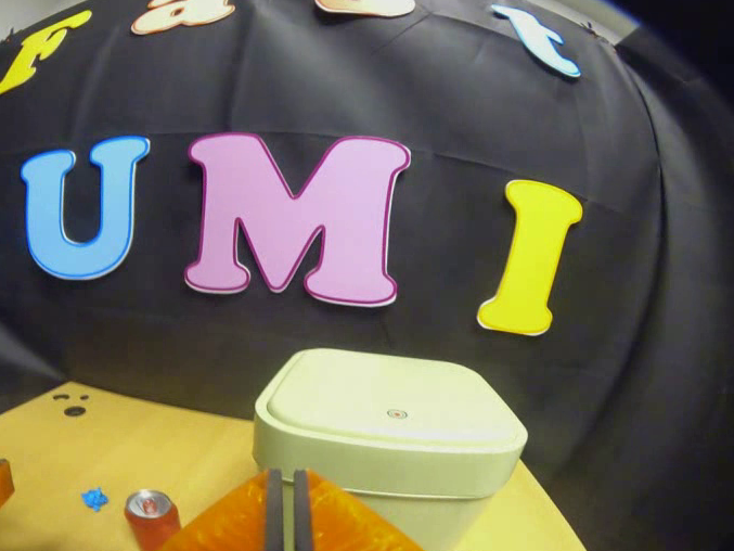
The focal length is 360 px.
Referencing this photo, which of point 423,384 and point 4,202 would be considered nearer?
point 423,384

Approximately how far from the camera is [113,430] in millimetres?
493

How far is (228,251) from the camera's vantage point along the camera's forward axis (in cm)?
52.0

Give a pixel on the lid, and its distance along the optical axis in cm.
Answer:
(394, 404), 23.8 cm

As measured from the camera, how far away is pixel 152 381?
0.615 metres

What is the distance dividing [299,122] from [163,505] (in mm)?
607

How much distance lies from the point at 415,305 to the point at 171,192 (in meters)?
0.447

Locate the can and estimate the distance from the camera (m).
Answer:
(151,521), 0.211 m

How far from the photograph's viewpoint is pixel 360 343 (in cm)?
56.7

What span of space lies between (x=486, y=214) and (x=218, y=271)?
440 mm

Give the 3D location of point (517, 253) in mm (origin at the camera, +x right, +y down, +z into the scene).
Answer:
(248, -48, 535)

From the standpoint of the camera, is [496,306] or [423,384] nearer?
[423,384]

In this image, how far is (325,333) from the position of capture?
56.3 cm

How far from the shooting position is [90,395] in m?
0.607

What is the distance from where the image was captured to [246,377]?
0.598 m

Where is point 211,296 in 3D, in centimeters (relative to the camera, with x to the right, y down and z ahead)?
(-25.7, 3.6, 54.1)

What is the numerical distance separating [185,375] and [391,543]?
65.8cm

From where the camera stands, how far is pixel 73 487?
0.292 metres

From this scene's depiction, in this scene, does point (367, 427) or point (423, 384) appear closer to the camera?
point (367, 427)

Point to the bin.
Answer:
(394, 466)
